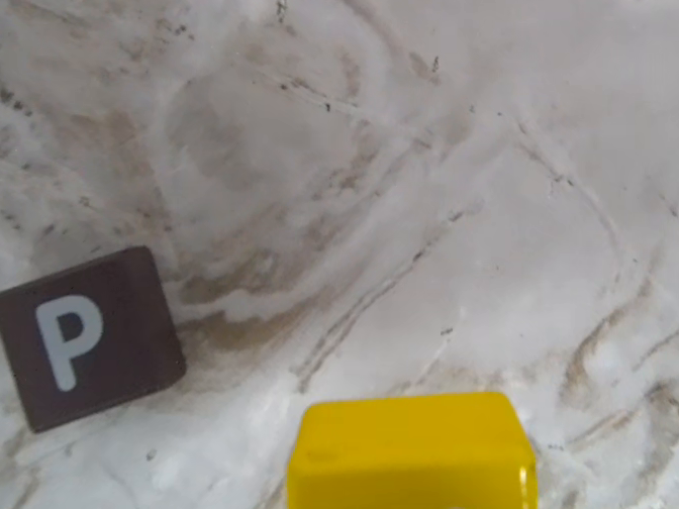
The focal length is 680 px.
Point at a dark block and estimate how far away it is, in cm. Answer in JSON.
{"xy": [87, 331], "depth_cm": 14.2}
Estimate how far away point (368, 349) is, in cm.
15.8
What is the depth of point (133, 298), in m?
0.143
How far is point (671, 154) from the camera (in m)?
0.158
